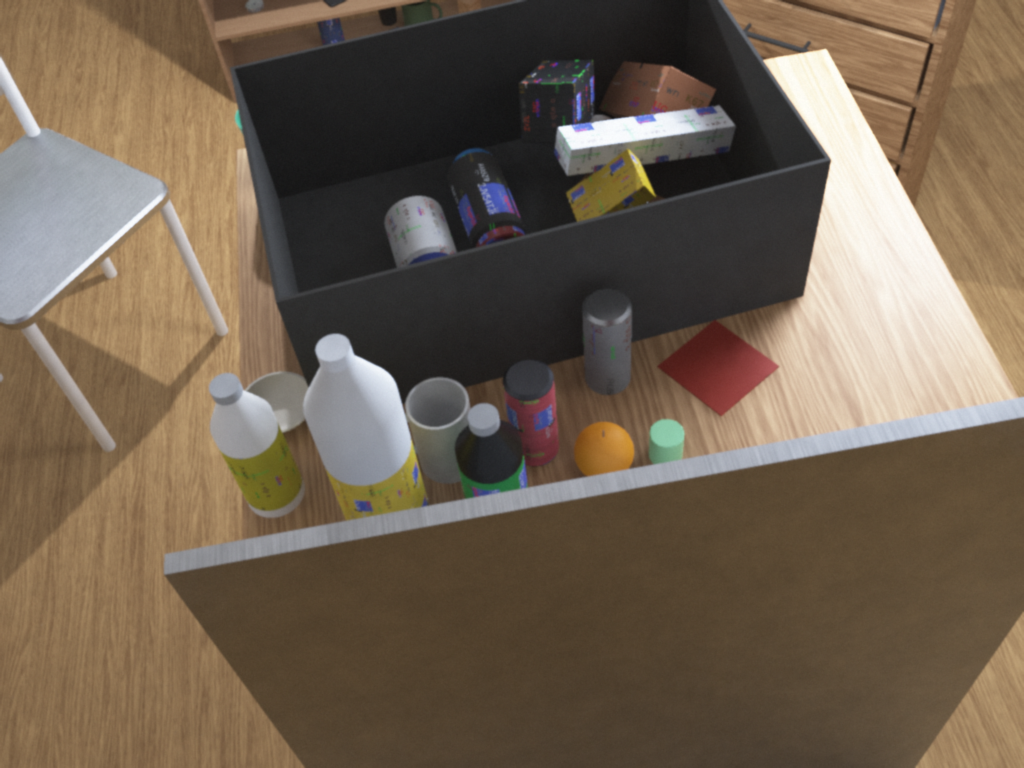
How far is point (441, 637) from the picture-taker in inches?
44.09

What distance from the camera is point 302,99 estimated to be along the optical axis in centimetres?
139.5

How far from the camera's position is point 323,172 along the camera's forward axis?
1495 mm

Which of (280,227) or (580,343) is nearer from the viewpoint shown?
(580,343)

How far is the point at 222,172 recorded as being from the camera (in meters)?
2.965

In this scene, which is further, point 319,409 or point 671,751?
point 671,751

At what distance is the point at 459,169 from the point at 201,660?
122.9 centimetres

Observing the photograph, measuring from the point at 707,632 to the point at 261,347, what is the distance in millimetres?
633

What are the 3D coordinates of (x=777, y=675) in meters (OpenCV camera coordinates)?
(0.331, 0.364, 1.367)

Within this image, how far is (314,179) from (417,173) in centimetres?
14.1

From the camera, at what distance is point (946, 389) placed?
1.240 metres

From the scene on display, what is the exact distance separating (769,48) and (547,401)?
4.820ft

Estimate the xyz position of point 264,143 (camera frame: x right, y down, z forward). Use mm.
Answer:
(-323, -314, 1432)

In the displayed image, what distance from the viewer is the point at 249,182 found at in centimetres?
153.8

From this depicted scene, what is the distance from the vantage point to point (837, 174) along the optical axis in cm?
145.7

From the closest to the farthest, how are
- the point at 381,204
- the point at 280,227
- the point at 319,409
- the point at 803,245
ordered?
the point at 319,409
the point at 803,245
the point at 280,227
the point at 381,204

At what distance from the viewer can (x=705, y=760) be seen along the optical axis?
1596mm
